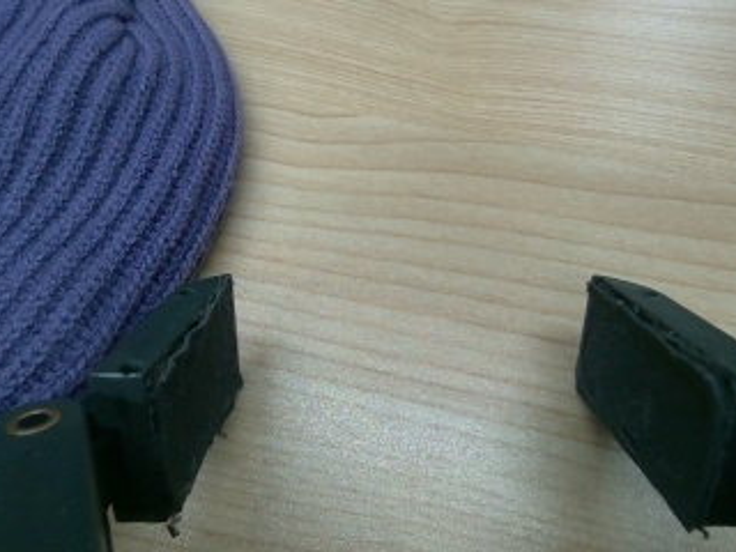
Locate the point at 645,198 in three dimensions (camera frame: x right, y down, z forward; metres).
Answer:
(0.071, -0.020, 0.127)

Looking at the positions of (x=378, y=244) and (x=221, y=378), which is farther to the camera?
(x=378, y=244)

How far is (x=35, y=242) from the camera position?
9.6 cm

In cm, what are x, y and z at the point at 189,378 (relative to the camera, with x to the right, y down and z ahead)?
(-2.6, 1.5, 7.1)

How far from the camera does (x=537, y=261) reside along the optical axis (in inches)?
4.67

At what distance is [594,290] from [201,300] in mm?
66

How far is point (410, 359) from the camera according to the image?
10.7 cm

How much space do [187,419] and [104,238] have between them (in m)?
0.046

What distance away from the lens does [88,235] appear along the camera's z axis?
97mm

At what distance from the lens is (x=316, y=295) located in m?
0.114

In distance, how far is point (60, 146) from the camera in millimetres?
105

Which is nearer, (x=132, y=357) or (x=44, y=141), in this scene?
(x=132, y=357)

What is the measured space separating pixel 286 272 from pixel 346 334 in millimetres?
21

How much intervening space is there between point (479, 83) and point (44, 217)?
11.8cm

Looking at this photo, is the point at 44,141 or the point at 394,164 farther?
the point at 394,164

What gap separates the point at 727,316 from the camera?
112mm

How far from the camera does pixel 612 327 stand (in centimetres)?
8.0

